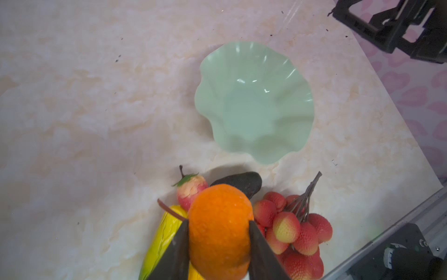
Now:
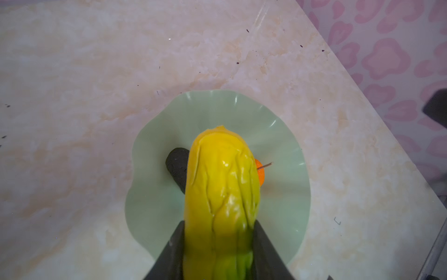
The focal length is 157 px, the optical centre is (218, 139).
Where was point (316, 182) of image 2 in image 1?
[321, 132]
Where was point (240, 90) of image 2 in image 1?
hidden
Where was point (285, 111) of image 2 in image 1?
[304, 77]
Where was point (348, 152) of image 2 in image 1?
[354, 118]
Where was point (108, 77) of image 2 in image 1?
[179, 30]
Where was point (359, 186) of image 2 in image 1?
[358, 144]
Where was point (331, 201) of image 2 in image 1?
[332, 148]
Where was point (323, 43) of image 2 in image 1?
[348, 31]
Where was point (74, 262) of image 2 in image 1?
[154, 133]
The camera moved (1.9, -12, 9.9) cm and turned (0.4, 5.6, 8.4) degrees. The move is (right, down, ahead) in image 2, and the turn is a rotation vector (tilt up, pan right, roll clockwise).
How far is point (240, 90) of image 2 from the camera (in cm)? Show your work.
Same point in image 1: hidden, so can't triangulate
Depth by eye ~ 30.8 cm
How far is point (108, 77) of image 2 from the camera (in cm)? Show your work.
Same point in image 1: (179, 30)
Lens distortion: small, but non-square pixels can throw off triangulation
Depth by eye ~ 25.2 cm
